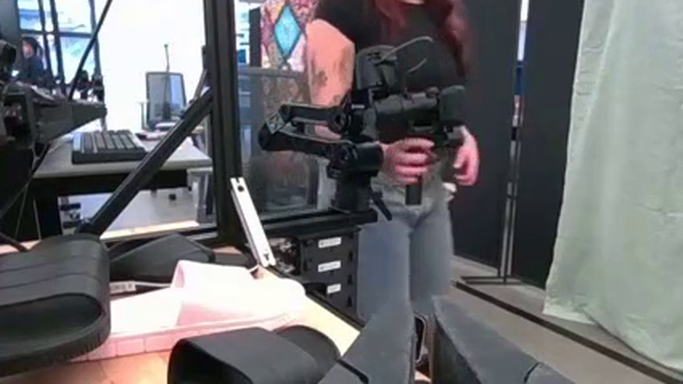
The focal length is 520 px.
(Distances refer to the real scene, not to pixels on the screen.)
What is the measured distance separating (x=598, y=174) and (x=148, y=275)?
5.985 feet

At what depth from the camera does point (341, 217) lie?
0.948 m

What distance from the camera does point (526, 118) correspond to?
2350 millimetres

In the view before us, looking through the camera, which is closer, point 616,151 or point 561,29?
point 616,151

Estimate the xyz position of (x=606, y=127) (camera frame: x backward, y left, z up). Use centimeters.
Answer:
(-191.4, -99.9, 24.2)

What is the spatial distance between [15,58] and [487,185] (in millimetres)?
2294

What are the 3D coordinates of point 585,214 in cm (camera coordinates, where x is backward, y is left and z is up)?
(-203.6, -98.5, -9.1)

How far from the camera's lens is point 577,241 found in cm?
207.4

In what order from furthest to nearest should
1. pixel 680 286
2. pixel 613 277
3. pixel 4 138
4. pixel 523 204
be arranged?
1. pixel 523 204
2. pixel 613 277
3. pixel 680 286
4. pixel 4 138

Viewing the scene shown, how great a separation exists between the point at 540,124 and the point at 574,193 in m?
0.380

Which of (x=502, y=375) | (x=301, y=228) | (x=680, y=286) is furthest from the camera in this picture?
(x=680, y=286)

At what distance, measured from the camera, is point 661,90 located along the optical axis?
5.623 ft

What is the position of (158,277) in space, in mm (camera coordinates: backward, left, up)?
(-640, 222, -104)

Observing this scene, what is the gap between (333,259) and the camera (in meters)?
0.942

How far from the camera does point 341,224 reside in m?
0.941

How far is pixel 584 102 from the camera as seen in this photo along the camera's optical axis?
2.011 m

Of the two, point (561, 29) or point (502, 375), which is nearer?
point (502, 375)

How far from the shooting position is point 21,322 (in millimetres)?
424

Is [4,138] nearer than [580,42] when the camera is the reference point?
Yes

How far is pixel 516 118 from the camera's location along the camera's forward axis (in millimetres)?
2395

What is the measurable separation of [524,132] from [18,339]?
2.279m

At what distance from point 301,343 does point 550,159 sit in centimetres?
207.2

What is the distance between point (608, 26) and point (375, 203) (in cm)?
143.1
